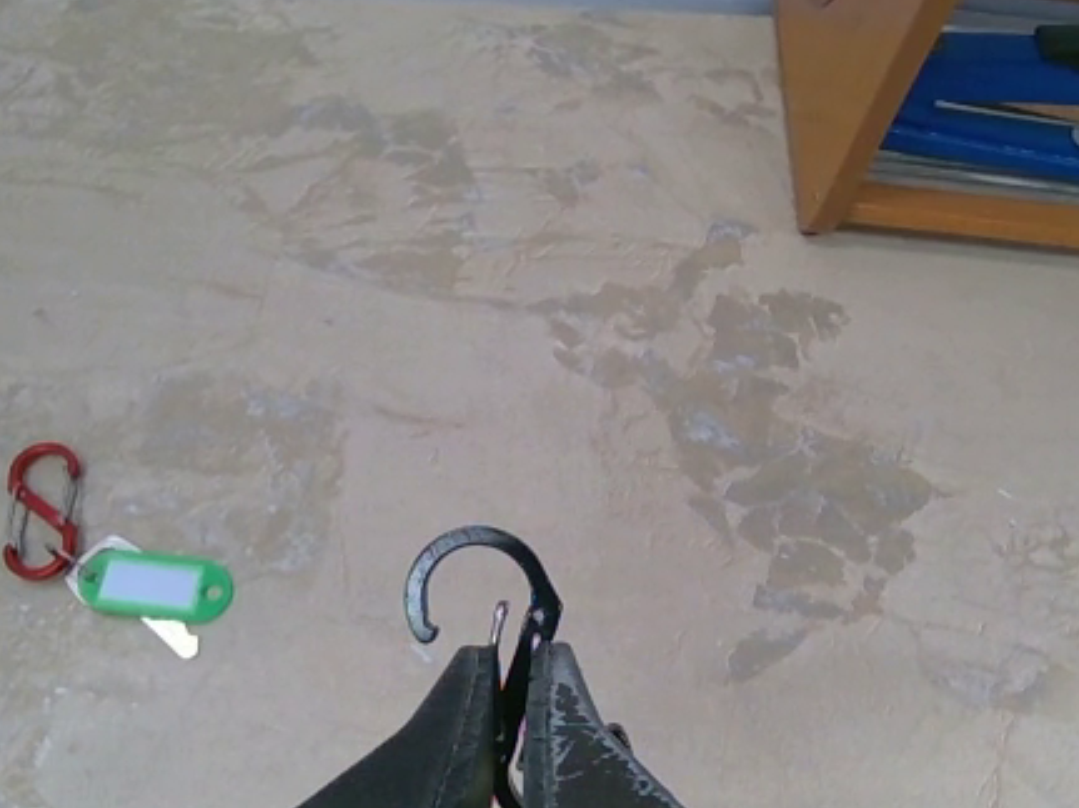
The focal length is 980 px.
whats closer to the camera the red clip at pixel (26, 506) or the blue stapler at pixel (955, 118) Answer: The red clip.
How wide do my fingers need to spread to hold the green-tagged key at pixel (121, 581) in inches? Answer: 0.8 inches.
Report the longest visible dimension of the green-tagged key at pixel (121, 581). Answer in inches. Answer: 1.9 inches.
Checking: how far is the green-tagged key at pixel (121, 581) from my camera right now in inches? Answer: 12.7 inches.
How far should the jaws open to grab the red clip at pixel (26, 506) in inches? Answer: 0.9 inches.
